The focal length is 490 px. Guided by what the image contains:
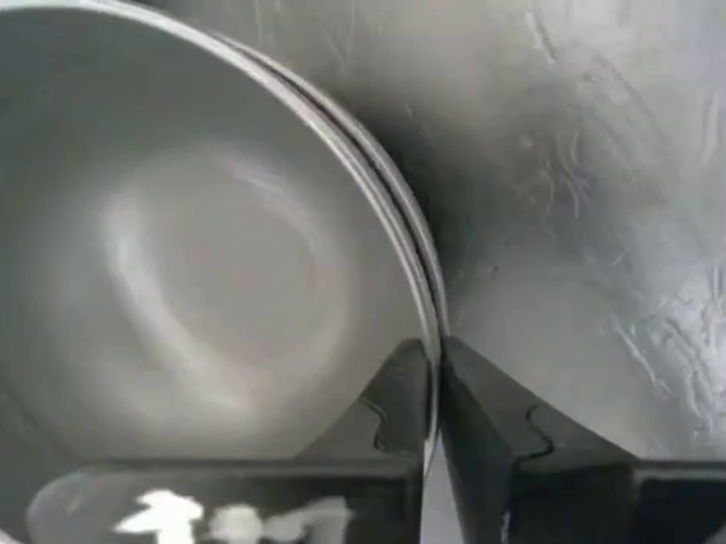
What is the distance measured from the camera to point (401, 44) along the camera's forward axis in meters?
0.164

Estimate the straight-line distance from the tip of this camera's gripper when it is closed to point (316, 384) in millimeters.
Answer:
78

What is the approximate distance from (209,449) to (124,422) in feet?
0.108

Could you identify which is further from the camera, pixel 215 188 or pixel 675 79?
pixel 215 188

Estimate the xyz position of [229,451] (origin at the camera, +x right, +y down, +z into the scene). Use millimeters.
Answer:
(-47, 63, 174)

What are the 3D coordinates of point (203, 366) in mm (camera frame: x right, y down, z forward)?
(-61, 36, 189)

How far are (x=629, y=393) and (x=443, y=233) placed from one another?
90 millimetres

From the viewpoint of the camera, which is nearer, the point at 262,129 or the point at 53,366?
the point at 262,129

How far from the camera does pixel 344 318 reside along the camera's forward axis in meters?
0.171

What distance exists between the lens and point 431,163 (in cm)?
17.3

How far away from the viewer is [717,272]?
15.3 centimetres

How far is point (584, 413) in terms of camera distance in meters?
0.181

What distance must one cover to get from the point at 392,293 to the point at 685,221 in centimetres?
9.7

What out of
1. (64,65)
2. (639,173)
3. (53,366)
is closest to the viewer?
(64,65)

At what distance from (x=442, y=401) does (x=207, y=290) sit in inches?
4.76

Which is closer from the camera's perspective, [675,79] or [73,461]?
[675,79]

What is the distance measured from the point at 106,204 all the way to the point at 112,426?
0.259ft

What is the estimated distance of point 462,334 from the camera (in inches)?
7.40

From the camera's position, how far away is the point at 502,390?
7.7cm

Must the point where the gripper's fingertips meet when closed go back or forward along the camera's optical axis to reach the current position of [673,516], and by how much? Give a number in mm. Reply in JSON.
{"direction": "back", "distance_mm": 74}

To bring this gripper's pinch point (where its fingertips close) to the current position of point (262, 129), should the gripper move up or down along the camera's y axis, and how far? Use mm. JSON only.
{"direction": "up", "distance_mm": 61}

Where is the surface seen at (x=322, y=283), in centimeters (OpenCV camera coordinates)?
(-1.4, 0.4, 17.3)

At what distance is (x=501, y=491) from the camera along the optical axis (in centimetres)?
6.2

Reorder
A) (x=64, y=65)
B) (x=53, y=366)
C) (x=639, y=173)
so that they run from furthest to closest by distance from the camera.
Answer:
(x=53, y=366) → (x=639, y=173) → (x=64, y=65)

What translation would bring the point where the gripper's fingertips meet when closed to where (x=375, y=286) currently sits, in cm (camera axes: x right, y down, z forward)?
(-1.1, -1.4, 4.9)

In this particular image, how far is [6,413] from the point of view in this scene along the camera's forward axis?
16.3cm

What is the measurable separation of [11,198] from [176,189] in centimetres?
4.9
